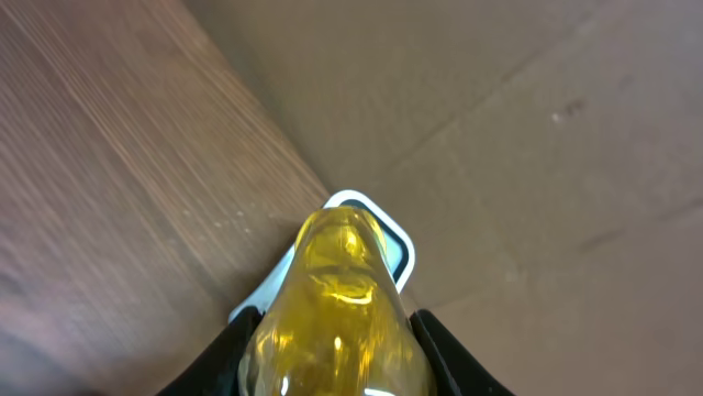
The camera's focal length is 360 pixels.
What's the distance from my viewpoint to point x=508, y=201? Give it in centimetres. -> approx. 29.6 cm
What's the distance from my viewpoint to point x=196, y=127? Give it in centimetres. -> approx. 32.4 cm
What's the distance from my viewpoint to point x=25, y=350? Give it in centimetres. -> approx. 19.1 cm
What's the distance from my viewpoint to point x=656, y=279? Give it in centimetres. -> approx. 25.3 cm
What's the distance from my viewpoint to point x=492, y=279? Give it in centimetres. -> approx. 33.1 cm
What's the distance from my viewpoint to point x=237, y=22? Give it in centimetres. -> approx. 40.0 cm
